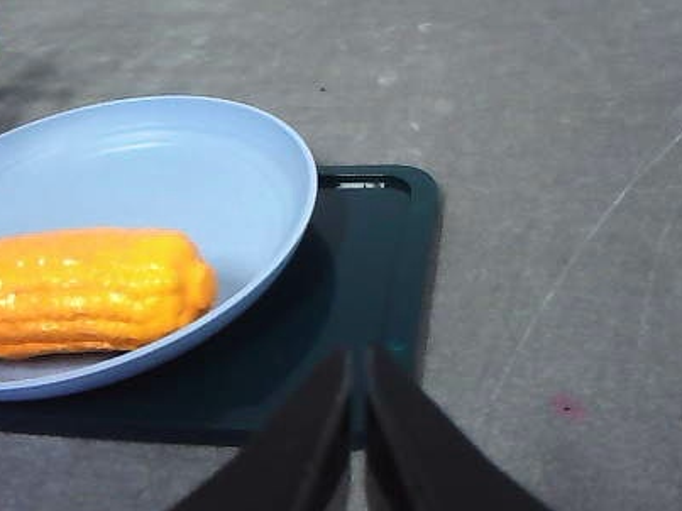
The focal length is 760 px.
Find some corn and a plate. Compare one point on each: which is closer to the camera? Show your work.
Corn: at (93, 288), depth: about 26.4 cm
Plate: at (214, 170), depth: about 39.0 cm
Depths: 26.4 < 39.0
Answer: corn
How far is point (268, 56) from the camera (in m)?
0.54
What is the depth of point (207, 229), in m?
0.35
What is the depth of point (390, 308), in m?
0.30
